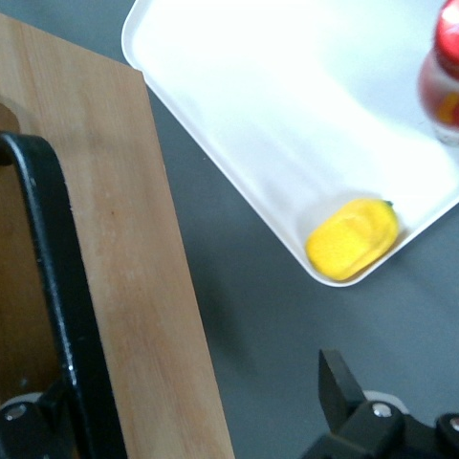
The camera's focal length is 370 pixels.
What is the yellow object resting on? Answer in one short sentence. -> The yellow object is resting on the white tray.
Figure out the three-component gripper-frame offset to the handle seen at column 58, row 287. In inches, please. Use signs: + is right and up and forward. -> -1.6, 1.6, -1.5
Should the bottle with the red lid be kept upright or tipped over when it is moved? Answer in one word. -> Upright
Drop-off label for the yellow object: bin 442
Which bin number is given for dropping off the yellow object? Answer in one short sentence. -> The yellow object should go to bin 442.
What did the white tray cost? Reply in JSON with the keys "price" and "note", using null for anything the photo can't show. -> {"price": null, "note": "The photo can't show what the tray cost."}
